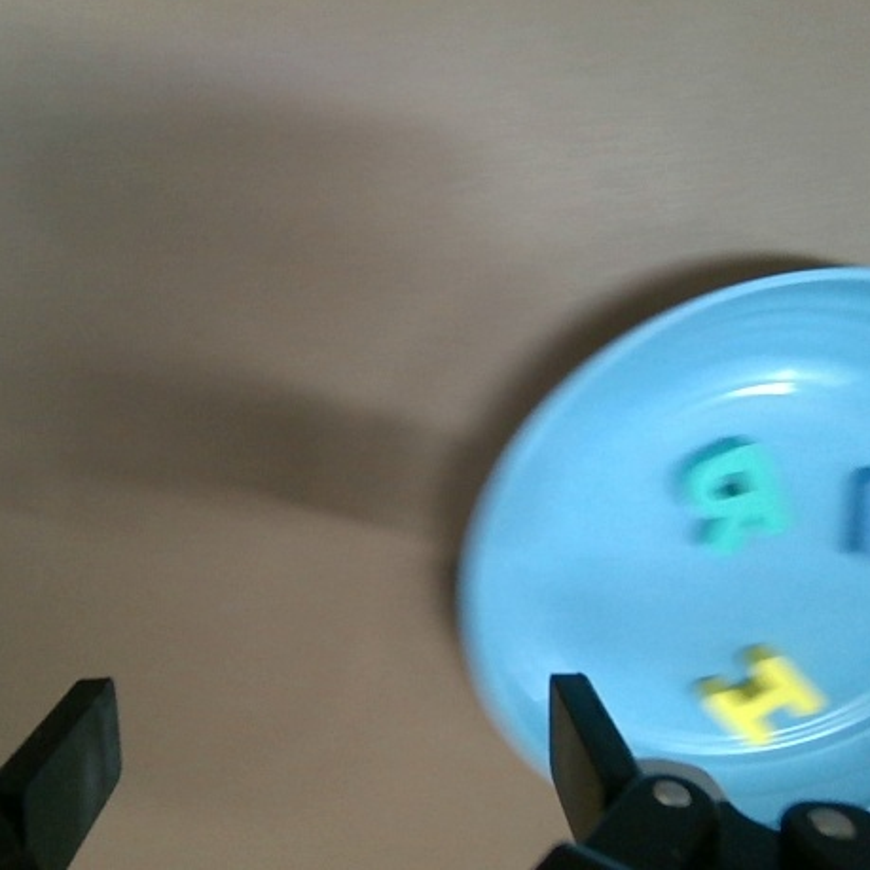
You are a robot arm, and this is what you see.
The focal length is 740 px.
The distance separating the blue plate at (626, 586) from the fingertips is 0.118 meters.
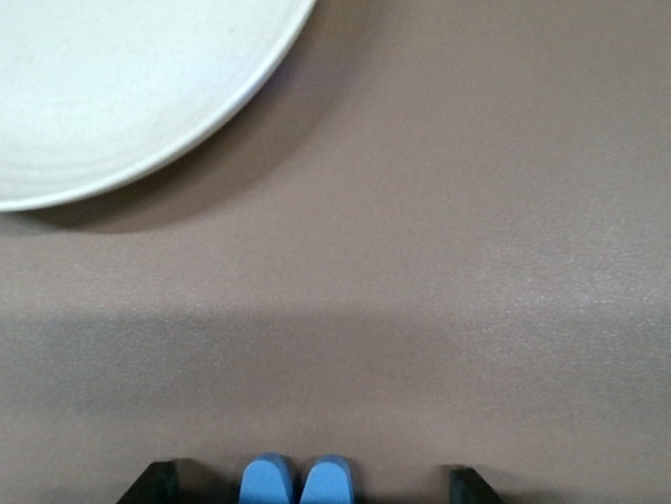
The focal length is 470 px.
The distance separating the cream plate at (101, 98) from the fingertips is 0.143 meters.
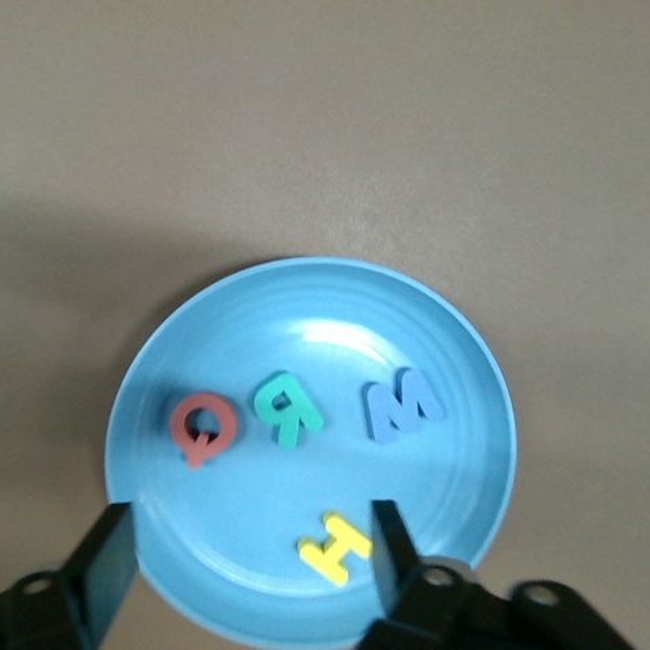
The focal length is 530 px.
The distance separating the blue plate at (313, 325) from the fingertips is 0.114 meters.
